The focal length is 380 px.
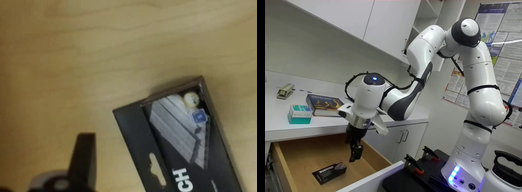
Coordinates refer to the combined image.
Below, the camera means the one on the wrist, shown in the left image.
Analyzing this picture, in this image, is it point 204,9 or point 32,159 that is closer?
point 204,9

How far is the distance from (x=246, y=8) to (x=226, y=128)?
8.2cm

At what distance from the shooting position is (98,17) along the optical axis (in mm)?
271

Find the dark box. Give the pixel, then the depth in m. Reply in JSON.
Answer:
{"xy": [184, 160], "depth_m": 0.265}

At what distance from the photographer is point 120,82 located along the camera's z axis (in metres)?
0.277

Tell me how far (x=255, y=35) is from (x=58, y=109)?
0.152 meters

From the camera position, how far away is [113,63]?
0.275m

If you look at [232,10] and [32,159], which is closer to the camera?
[232,10]

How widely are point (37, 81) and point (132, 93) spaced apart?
2.96 inches

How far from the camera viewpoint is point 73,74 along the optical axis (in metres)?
0.285

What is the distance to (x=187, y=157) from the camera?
264 millimetres

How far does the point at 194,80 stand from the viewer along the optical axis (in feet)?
0.849

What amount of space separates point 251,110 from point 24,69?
0.559 ft

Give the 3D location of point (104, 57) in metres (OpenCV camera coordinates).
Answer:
(-0.017, -0.028, 0.276)

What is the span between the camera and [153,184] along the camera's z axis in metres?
0.280

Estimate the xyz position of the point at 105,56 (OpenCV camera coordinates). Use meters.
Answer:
(-0.017, -0.028, 0.275)

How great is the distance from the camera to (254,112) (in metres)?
0.259
